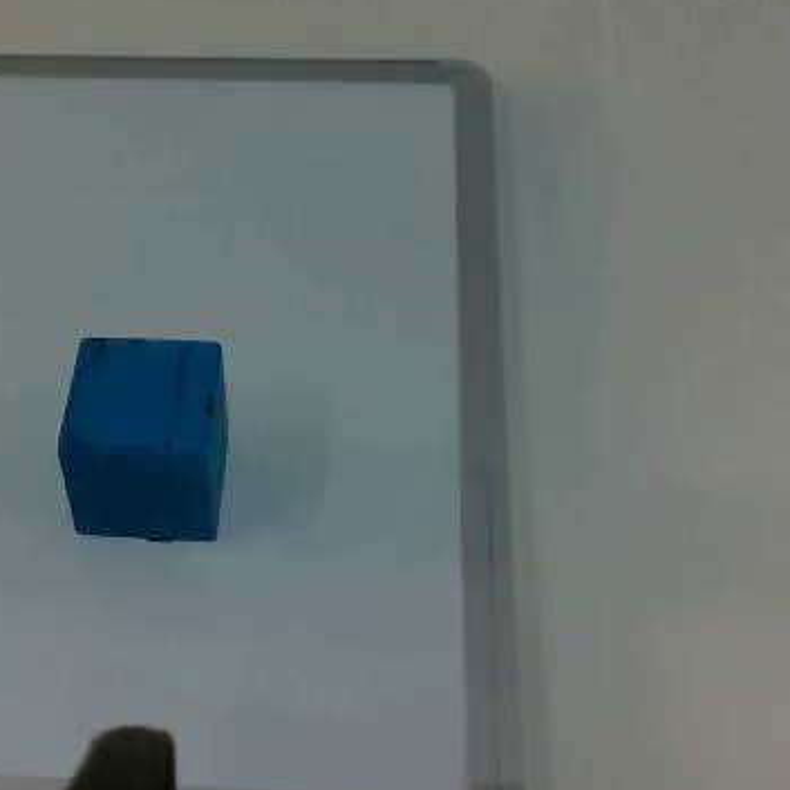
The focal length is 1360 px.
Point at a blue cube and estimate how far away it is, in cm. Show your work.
Position in the image: (146, 441)
Edge pixels: (143, 339), (143, 538)
Size in pixels = 538 − 339 = 199 px
True size ≈ 6.8 cm
Distance = focal length × true size ÷ size in pixels = 1360 × 6.8 ÷ 199 = 46.5 cm
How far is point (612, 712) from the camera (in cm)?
42.7
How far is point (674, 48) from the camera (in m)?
0.650
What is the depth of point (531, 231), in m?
0.571
